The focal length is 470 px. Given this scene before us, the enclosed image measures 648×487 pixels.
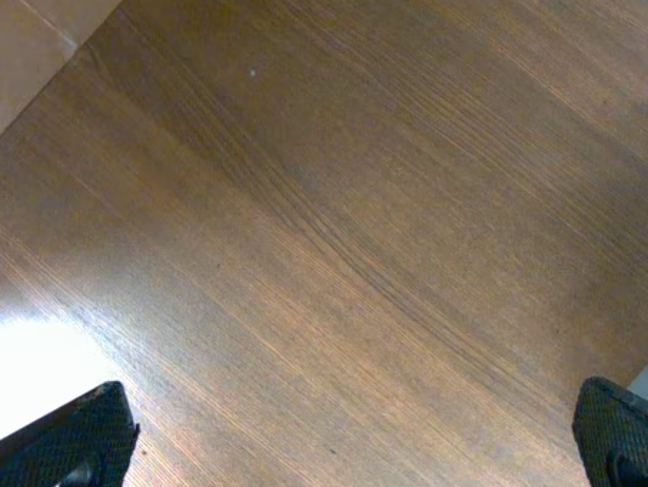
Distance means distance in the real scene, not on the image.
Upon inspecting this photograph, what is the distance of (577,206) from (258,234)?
31.7 centimetres

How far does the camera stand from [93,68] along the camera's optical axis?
0.51 meters

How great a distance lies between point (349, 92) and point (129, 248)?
0.899ft

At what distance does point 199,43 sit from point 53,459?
503mm

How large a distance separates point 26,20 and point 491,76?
0.45 m

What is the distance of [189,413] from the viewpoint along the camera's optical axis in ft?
1.49

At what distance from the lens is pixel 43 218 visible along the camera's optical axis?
495mm

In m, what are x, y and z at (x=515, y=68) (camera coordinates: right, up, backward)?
(0.199, 0.182, -0.464)

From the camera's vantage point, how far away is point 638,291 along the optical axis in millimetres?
423

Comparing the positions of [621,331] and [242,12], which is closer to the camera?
[621,331]

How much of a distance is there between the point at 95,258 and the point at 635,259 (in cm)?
53.5

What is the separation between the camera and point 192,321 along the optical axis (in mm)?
466

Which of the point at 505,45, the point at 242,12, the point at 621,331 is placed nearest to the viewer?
the point at 621,331

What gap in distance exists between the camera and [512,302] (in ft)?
1.43

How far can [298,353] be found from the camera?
1.480ft

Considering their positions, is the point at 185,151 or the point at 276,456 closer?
the point at 276,456

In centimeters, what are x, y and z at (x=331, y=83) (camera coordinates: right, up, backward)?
(0.8, 16.6, -48.3)

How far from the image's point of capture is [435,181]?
0.46 metres

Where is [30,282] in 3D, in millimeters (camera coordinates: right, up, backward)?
(-293, -40, -488)

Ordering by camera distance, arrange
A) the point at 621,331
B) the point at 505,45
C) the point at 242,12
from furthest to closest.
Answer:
the point at 242,12 > the point at 505,45 > the point at 621,331

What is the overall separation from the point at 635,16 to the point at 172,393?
23.91 inches

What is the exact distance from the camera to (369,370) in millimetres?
442
